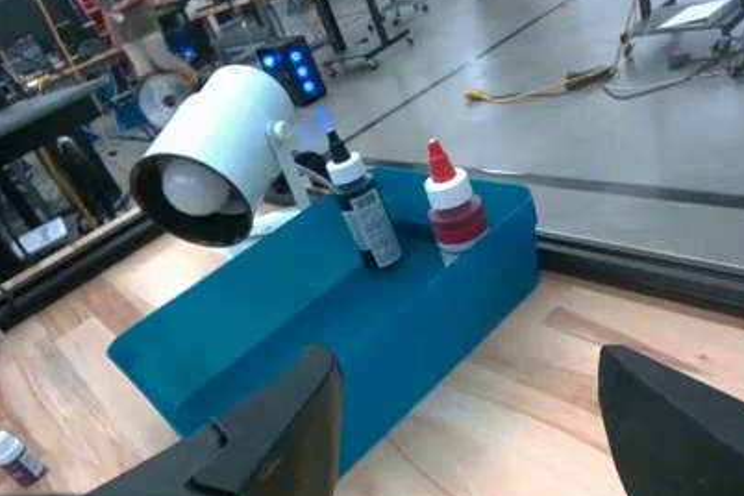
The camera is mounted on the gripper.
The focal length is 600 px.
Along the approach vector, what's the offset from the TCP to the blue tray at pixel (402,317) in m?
0.200 m

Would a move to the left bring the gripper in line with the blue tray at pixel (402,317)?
yes

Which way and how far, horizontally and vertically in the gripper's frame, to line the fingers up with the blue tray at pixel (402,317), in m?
left 0.018 m; down 0.086 m

